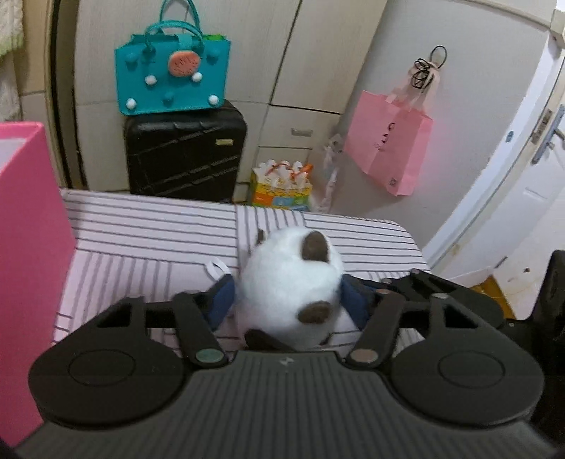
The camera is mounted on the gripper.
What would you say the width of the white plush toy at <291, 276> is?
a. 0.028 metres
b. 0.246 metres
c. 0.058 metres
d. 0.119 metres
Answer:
c
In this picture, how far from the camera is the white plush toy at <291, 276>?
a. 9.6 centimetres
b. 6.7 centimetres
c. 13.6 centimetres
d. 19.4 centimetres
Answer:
c
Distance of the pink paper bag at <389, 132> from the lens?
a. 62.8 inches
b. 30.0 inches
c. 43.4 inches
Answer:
b
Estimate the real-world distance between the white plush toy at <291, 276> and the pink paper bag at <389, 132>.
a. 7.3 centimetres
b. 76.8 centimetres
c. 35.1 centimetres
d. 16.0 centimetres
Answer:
b
